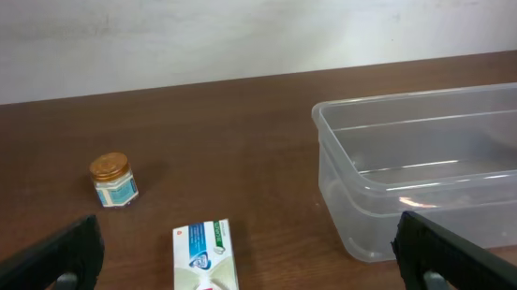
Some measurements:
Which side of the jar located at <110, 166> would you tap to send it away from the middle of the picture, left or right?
right

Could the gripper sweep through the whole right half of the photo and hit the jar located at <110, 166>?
no

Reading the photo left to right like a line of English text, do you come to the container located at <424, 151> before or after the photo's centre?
after

